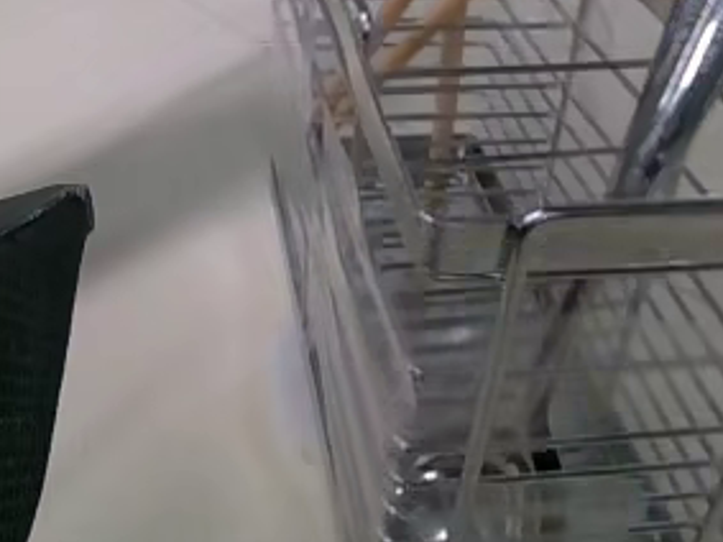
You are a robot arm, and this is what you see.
From the lens, the spot at (x=65, y=297) is about 9 cm away.
The photo places the spot at (x=172, y=42) at a depth of 50 cm.
Along the depth axis, the spot at (x=259, y=164) lies beyond the spot at (x=136, y=366) by 9 cm.
Depth-wise, of the spot at (x=634, y=221) and the spot at (x=131, y=251), the nearer is the spot at (x=634, y=221).
The range from the camera to the spot at (x=645, y=136) is 21 cm.
The distance separating the spot at (x=634, y=221) and the spot at (x=172, y=42) is roughly 38 cm.
The straight-line distance between the spot at (x=131, y=251) and the spot at (x=136, y=366) is 6 cm.
